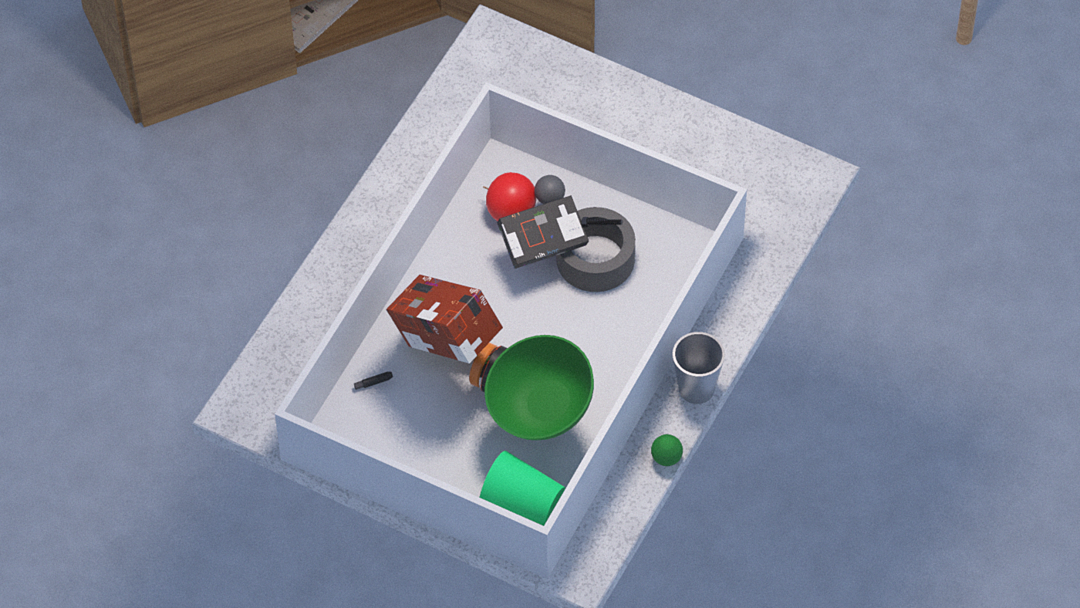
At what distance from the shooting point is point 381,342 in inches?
193.87

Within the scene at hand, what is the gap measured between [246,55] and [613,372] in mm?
1450

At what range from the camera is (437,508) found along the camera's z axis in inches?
185.81

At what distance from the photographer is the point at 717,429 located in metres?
5.833

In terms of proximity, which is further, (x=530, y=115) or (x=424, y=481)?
(x=530, y=115)

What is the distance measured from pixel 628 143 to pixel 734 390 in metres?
1.002

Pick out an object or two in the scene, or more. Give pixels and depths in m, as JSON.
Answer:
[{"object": "bolt", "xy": [599, 221], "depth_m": 4.923}]

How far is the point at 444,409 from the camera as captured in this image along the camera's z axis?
486.7 centimetres

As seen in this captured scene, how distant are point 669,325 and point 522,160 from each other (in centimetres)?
41.3

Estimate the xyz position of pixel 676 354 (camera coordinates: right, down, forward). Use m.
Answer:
(0.183, 0.068, 4.827)

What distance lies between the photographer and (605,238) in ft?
16.447

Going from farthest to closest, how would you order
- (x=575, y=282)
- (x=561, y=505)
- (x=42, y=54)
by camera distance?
(x=42, y=54) > (x=575, y=282) > (x=561, y=505)

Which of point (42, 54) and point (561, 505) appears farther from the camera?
point (42, 54)

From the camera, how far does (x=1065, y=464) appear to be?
579.2 cm

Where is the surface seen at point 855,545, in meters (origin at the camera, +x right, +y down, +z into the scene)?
(0.499, 0.383, 5.716)

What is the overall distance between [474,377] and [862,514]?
111.1 centimetres

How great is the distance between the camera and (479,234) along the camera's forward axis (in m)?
5.019

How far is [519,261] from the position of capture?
490.6cm
